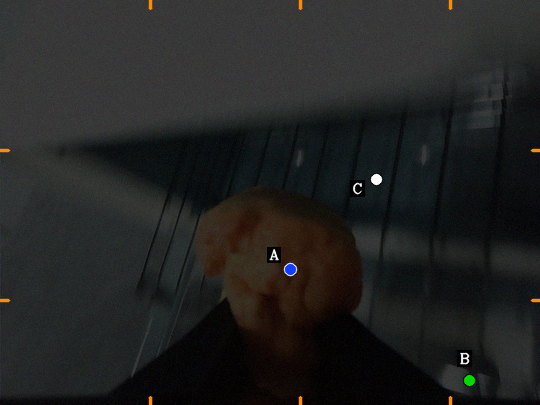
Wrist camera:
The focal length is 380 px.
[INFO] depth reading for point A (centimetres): 8.8
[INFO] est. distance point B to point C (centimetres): 12.8
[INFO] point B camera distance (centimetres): 20.9
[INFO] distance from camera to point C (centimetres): 25.6
